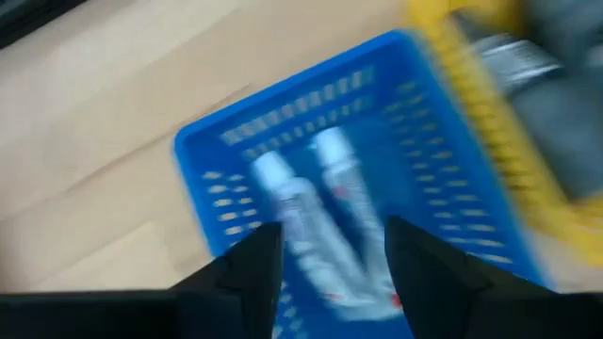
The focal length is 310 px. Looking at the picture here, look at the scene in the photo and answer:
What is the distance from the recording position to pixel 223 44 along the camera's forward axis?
0.619 feet

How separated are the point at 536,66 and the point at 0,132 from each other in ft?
1.02

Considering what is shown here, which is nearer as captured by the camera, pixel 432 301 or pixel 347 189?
pixel 432 301

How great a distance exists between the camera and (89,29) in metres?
0.20

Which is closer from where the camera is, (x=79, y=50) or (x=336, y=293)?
(x=336, y=293)

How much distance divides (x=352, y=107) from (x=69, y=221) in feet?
0.61

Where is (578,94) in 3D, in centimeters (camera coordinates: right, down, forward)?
(12.1, -3.5, 13.3)

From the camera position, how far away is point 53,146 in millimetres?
193

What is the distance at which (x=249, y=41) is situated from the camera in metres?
0.19

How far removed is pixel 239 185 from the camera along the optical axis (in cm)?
16.6

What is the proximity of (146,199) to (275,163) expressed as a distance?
0.273ft

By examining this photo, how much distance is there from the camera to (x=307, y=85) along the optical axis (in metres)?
0.13

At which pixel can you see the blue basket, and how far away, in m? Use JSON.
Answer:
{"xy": [378, 161], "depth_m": 0.171}

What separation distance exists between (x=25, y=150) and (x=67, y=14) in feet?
0.31

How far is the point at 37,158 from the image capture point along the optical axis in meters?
0.19

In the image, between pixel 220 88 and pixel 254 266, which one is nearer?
pixel 254 266

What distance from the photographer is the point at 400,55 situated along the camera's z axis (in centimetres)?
13.2

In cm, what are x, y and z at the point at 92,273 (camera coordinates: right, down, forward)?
(-12.8, 6.1, 18.3)
